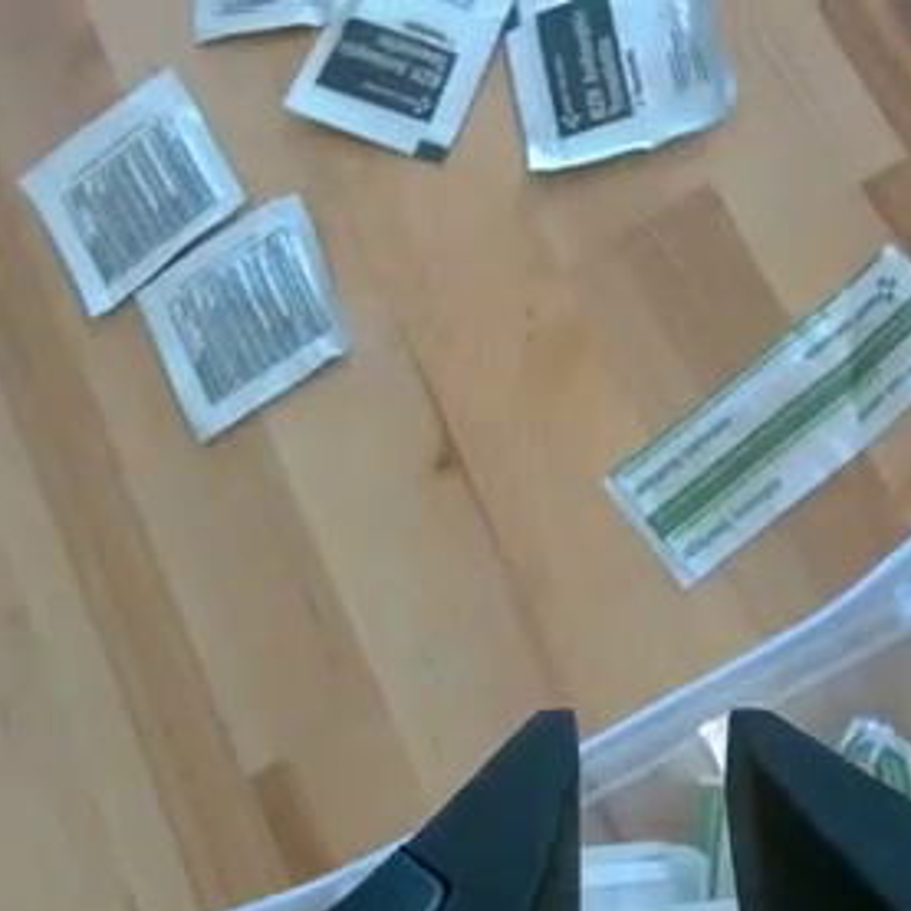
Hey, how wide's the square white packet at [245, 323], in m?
0.053 metres.
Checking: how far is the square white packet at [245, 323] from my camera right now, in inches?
11.6 inches.
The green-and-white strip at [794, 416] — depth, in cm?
25.7 centimetres.
